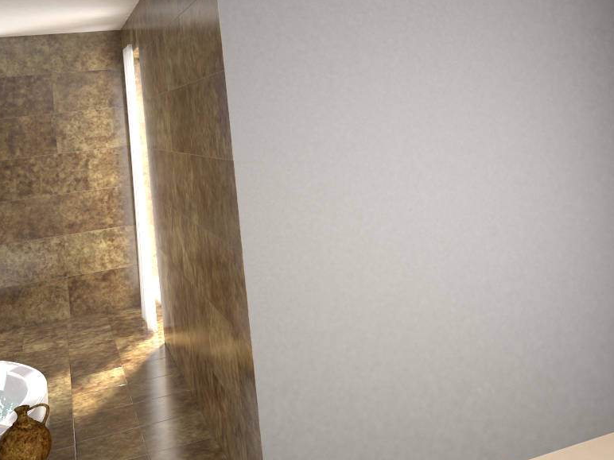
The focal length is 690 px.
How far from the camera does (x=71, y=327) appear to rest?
19.7 feet

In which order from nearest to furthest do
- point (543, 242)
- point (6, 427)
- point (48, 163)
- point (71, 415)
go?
point (543, 242)
point (6, 427)
point (71, 415)
point (48, 163)

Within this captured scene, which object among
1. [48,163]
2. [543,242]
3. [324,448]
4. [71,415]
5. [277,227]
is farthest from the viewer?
[48,163]

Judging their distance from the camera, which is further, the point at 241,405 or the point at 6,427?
the point at 6,427

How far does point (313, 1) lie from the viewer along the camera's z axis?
2.73 m

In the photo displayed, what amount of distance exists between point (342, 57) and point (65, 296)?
4309 mm

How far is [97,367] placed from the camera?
5.01 meters

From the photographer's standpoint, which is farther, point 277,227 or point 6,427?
point 6,427

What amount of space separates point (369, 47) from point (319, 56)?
0.77ft

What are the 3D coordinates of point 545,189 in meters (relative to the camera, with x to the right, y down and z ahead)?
(1.09, -0.19, 3.23)

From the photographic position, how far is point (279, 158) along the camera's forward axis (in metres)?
2.77

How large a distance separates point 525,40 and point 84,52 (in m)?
4.25

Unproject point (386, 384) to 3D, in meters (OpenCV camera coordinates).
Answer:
(0.32, 0.60, 3.05)

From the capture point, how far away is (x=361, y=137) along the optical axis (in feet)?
9.45

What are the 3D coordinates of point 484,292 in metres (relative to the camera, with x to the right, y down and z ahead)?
(0.77, 0.26, 3.17)

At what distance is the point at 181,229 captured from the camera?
407 cm

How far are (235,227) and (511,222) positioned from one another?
1251 millimetres

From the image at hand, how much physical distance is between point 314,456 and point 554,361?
1.17 meters

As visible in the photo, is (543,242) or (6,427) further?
(6,427)

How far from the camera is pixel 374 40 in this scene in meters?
2.85

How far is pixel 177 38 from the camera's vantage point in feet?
11.4

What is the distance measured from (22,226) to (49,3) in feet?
7.49

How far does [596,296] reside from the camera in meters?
3.38
